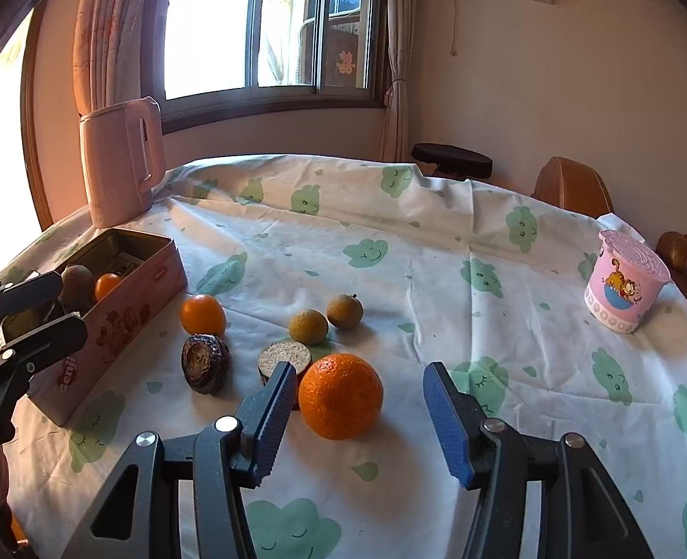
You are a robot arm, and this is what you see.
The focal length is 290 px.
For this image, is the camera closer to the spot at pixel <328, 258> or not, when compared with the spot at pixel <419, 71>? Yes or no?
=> yes
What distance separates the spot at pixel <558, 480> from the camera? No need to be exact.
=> That's 46 mm.
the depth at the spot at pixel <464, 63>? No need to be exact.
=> It's 1697 mm away.
